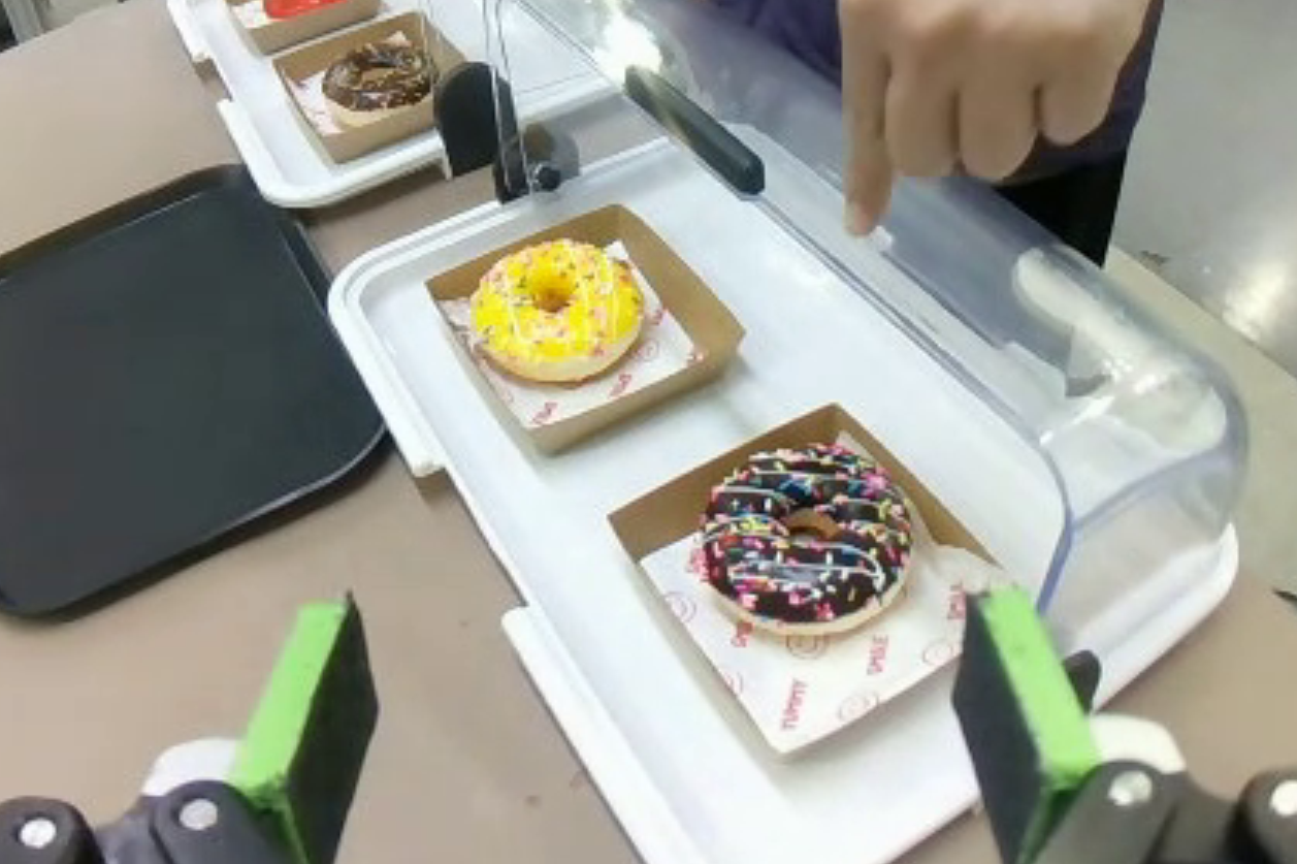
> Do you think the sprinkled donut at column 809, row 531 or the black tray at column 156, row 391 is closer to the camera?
sprinkled donut
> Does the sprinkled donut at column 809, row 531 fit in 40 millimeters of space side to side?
no
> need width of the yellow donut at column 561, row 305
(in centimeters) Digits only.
8.9
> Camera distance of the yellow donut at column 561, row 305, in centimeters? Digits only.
59.5
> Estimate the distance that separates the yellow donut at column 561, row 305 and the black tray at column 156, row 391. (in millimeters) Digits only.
251
